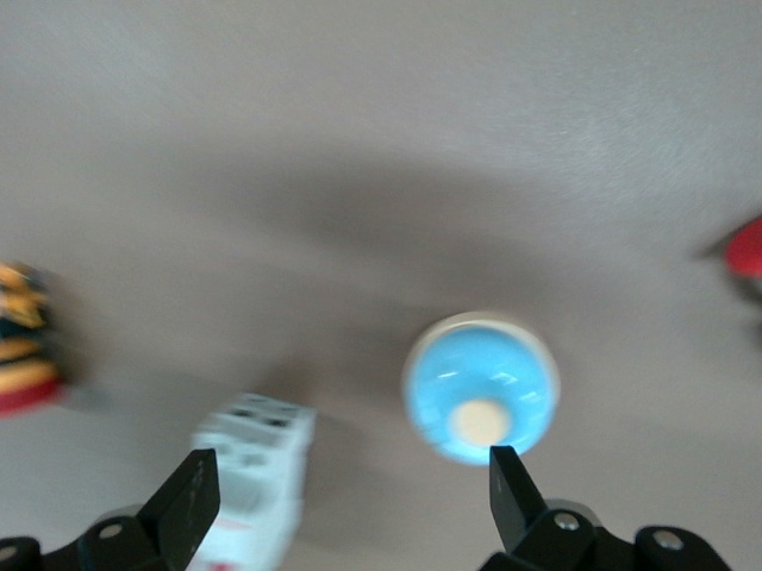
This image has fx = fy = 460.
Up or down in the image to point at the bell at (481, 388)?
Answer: up
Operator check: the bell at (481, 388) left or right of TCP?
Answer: right
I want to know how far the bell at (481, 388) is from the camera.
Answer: roughly 6.9 in
